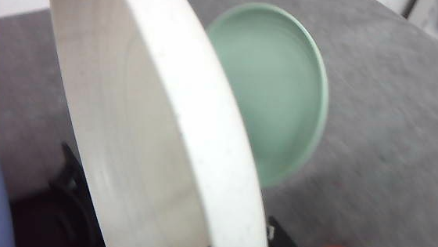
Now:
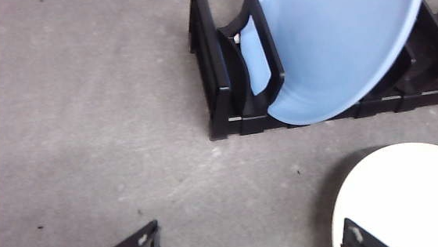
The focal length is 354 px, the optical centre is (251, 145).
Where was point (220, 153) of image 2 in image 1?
out of view
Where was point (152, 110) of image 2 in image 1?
out of view
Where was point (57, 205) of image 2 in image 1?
out of view
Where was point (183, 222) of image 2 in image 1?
out of view
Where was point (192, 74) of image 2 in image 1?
out of view
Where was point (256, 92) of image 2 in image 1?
out of view
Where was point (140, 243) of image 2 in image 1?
on the gripper
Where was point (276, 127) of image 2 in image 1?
out of view
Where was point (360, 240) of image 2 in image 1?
on the gripper
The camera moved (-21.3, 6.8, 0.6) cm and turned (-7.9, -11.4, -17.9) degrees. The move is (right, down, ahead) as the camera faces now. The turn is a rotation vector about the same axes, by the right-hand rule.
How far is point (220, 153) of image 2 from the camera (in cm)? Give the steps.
In image 1: out of view, so can't triangulate
Depth ≈ 33.3 cm
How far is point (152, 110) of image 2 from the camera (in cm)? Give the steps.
In image 1: out of view, so can't triangulate
Depth ≈ 34.1 cm
